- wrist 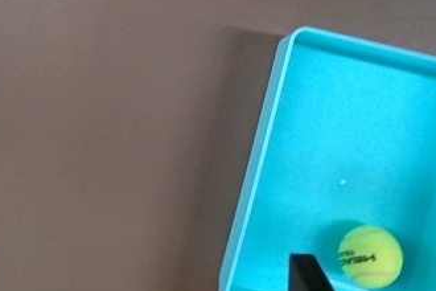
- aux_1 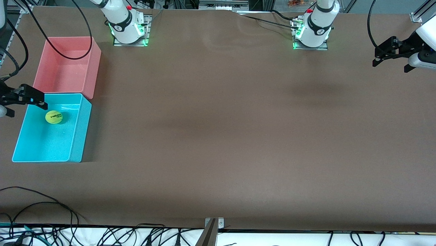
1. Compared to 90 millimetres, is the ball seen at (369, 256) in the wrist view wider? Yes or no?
no
